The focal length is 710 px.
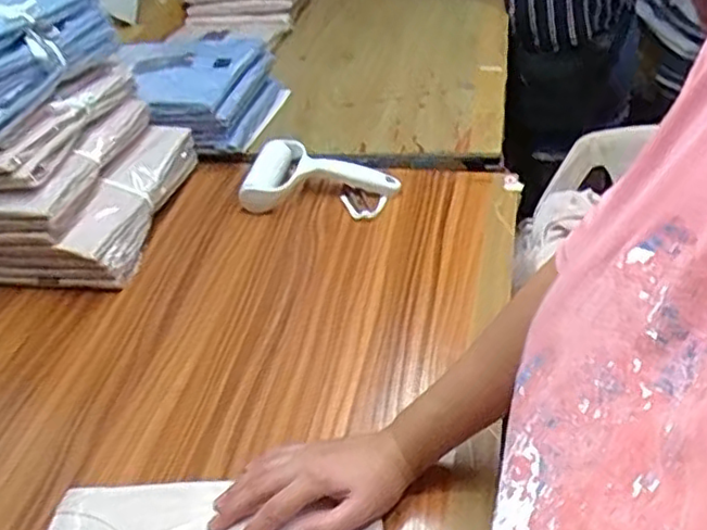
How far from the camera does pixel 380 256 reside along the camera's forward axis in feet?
2.671

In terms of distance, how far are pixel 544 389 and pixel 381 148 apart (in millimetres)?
731

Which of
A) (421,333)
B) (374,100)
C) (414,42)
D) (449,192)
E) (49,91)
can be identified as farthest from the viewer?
(414,42)

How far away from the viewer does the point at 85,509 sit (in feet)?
1.857

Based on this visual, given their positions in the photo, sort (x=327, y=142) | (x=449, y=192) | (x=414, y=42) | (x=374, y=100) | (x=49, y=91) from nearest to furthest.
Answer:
(x=49, y=91) → (x=449, y=192) → (x=327, y=142) → (x=374, y=100) → (x=414, y=42)

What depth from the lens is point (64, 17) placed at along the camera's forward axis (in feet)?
2.747

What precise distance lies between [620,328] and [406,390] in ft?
1.371

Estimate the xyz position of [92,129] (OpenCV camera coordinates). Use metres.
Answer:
(-0.311, -0.162, 0.856)

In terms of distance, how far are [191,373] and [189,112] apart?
15.89 inches

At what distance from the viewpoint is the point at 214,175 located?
97.1 centimetres

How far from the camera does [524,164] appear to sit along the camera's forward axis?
138.1cm

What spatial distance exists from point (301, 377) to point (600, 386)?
1.493 ft

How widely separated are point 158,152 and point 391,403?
0.478 m

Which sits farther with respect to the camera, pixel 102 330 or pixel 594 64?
pixel 594 64

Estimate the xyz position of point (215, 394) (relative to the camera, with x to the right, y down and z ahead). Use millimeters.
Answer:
(-129, 122, 672)

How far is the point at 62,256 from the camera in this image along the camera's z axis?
0.777 metres

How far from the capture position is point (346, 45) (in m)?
1.340

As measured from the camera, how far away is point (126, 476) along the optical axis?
0.606 m

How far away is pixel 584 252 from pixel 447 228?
1.747ft

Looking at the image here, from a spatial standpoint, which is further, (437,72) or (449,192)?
(437,72)

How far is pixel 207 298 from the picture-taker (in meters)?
0.784

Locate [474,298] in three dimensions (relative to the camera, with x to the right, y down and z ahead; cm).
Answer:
(12.7, 3.5, 74.3)
